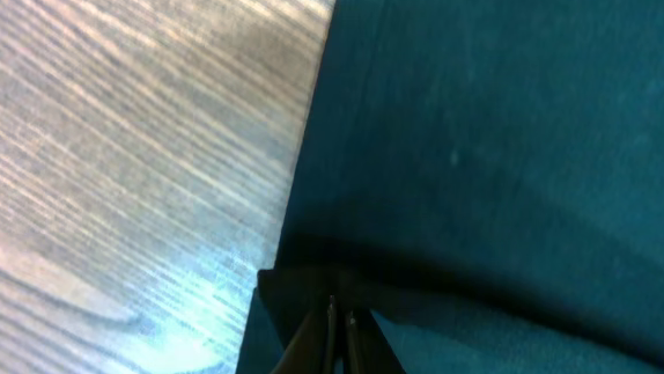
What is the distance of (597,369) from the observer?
0.491ft

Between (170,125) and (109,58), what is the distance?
1.26 inches

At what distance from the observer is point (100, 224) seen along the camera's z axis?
0.147m

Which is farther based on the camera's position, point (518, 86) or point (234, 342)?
point (234, 342)

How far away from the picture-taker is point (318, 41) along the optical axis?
132 millimetres

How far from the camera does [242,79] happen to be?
13.6cm

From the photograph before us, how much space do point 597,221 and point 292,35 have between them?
0.434ft

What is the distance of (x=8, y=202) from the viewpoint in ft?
0.485

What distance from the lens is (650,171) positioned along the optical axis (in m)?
0.133

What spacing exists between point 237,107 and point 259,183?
0.029m

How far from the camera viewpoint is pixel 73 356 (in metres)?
0.158

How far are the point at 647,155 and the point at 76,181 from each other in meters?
0.213

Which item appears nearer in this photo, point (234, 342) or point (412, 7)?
point (412, 7)

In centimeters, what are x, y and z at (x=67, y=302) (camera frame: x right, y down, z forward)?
(-10.6, 4.7, 15.4)

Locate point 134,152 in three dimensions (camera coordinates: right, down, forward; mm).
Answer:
(-74, -13, 142)

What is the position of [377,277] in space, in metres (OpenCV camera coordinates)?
(0.018, 0.035, 0.146)

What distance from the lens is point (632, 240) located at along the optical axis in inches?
5.43

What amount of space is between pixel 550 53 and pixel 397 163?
0.216 ft

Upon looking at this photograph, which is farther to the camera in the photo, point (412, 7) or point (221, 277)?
point (221, 277)

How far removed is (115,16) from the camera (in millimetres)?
135
